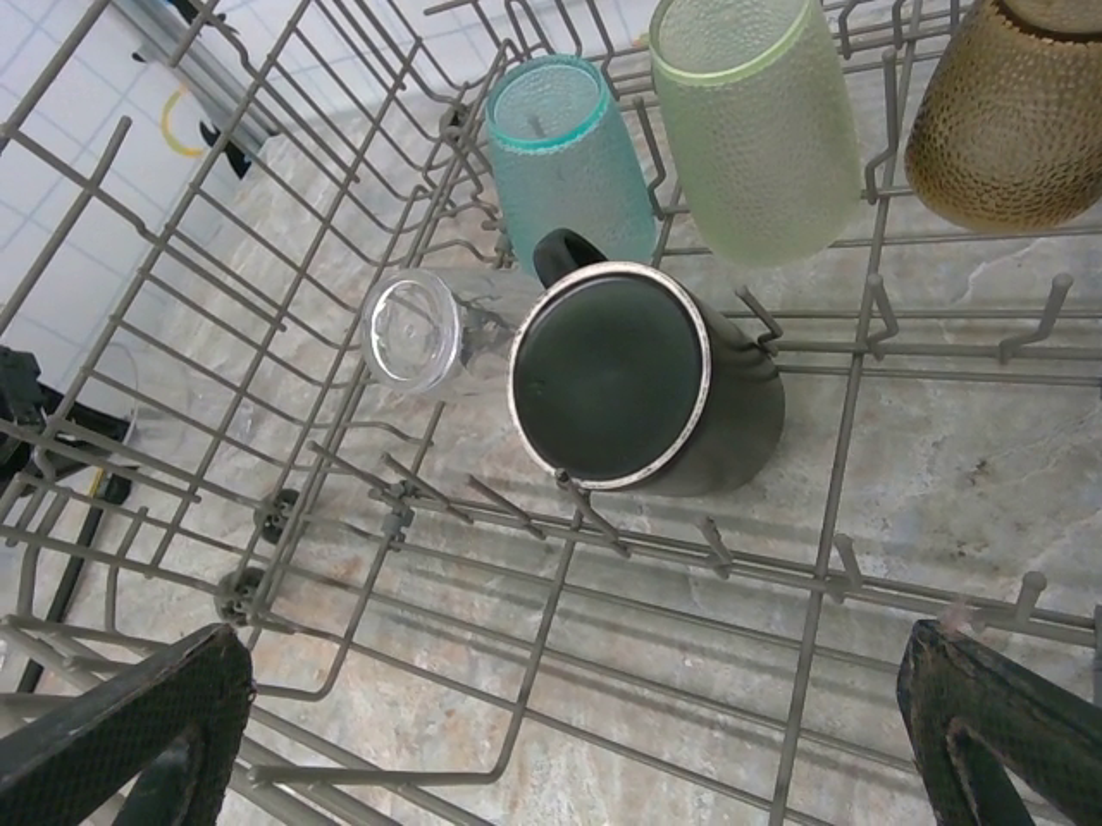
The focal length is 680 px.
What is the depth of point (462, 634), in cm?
35.2
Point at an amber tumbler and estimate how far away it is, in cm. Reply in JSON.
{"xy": [1004, 150], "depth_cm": 22.1}
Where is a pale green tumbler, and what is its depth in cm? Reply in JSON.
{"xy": [748, 69], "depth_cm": 22.4}
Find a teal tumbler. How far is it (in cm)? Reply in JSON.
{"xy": [563, 162], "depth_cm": 28.1}
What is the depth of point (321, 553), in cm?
42.3
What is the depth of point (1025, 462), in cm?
26.9
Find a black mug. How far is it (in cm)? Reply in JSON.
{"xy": [641, 391], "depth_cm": 22.5}
